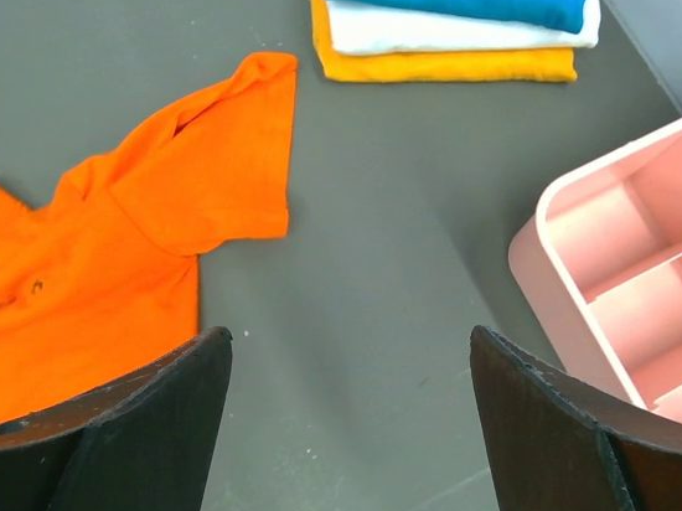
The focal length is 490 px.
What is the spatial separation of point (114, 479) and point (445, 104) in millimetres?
329

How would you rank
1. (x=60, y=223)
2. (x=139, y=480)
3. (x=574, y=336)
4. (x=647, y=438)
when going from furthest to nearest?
(x=60, y=223)
(x=574, y=336)
(x=139, y=480)
(x=647, y=438)

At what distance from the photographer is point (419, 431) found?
0.989 feet

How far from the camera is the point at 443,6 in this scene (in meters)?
0.292

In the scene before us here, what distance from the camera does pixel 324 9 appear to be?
0.346 meters

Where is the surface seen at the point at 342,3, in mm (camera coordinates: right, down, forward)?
(1, -155, 303)

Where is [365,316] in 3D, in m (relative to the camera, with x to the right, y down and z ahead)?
(0.016, 0.040, 0.318)

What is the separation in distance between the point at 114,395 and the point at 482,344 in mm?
92

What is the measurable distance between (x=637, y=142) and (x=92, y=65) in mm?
365

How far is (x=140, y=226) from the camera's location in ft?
1.065

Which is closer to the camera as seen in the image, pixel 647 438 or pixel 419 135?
pixel 647 438

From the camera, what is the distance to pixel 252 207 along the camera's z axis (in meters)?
0.331

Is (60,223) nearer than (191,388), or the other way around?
(191,388)

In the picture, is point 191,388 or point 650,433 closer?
point 650,433

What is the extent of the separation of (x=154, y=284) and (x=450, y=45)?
24.9cm

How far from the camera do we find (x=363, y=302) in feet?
1.051

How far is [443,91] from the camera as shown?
35.3cm

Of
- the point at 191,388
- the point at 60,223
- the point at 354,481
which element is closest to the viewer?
the point at 191,388

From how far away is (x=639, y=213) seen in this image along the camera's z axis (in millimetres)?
326

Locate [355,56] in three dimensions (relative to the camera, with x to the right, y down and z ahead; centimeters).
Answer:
(1.0, -13.5, 33.2)

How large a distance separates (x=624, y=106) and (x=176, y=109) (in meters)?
0.321

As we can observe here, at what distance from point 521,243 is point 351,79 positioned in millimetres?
165

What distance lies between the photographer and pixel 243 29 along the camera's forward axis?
367 mm
